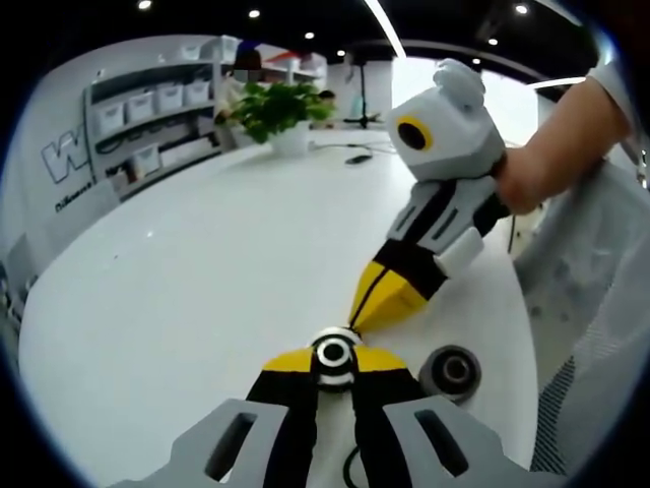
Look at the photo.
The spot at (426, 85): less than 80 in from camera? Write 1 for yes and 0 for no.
0
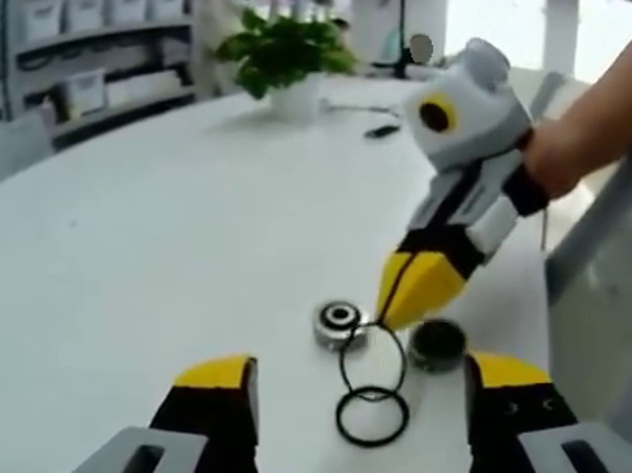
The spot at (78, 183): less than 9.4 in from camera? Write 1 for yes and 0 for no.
0
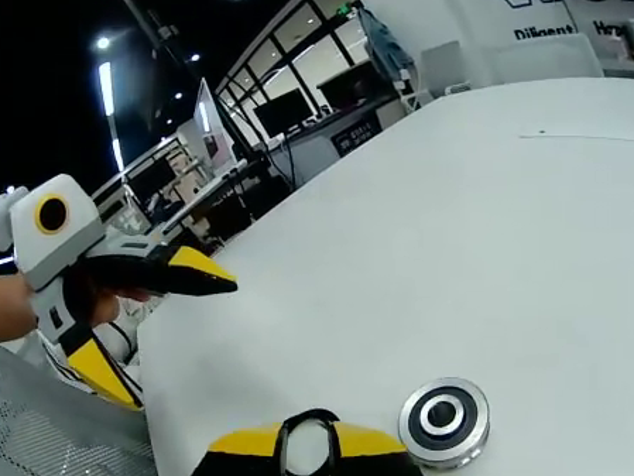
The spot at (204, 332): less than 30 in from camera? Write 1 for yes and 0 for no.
1
